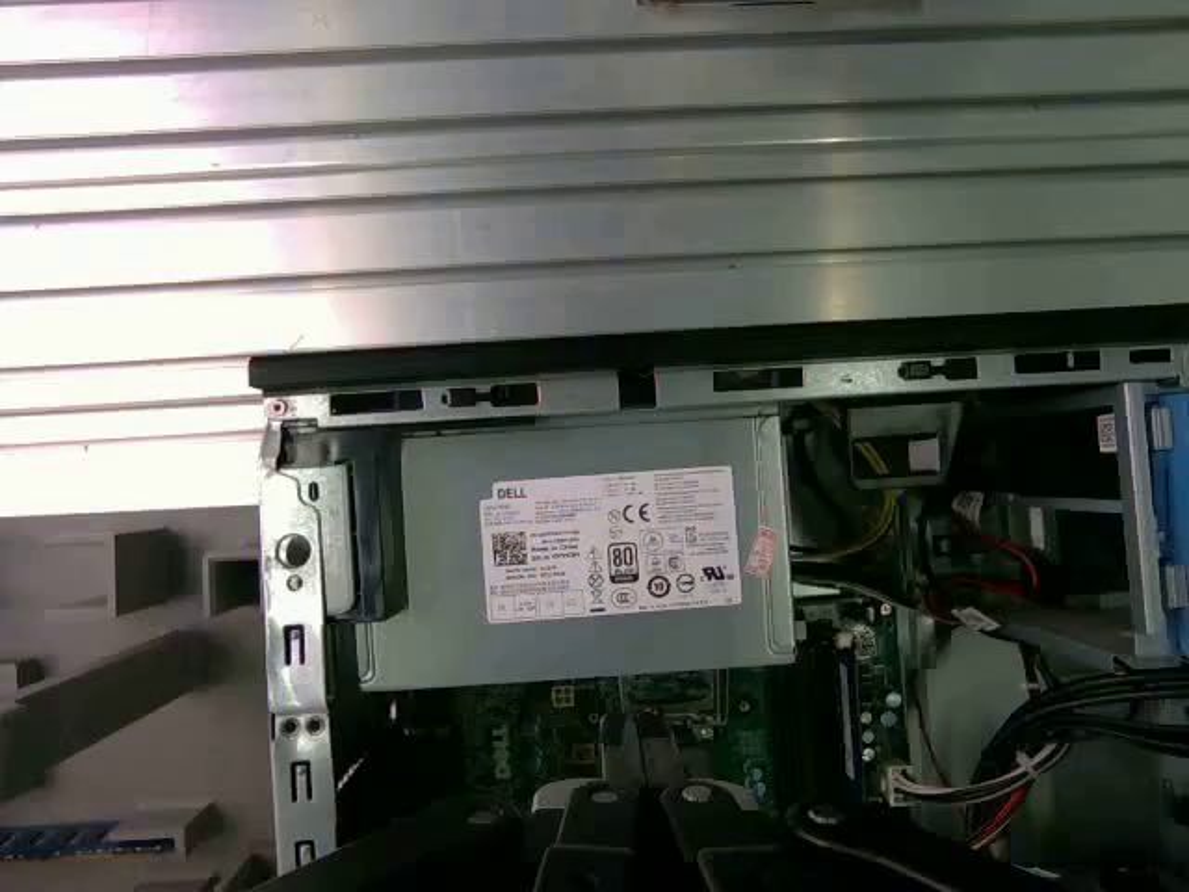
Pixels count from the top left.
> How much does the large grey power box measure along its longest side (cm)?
11.5 cm
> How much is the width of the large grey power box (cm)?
7.7 cm
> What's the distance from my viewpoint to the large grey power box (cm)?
22.4 cm
